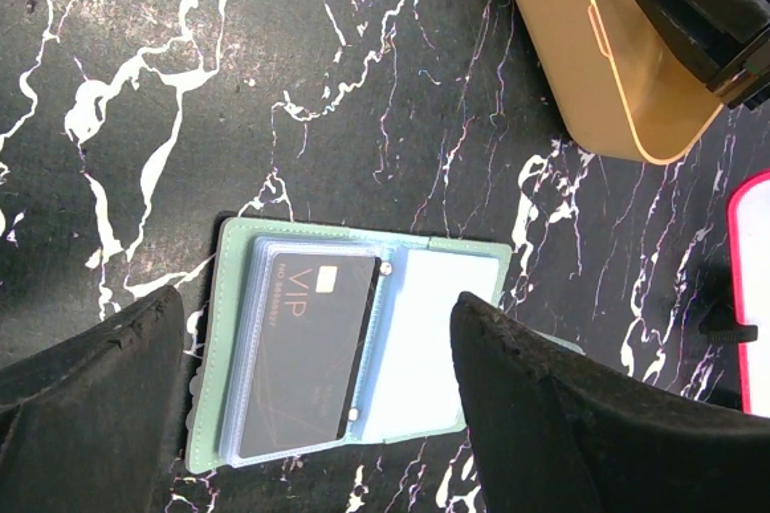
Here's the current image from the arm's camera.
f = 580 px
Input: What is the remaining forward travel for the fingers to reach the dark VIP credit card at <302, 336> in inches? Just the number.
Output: 1.3
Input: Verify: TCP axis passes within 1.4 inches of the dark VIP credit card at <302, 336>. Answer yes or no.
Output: No.
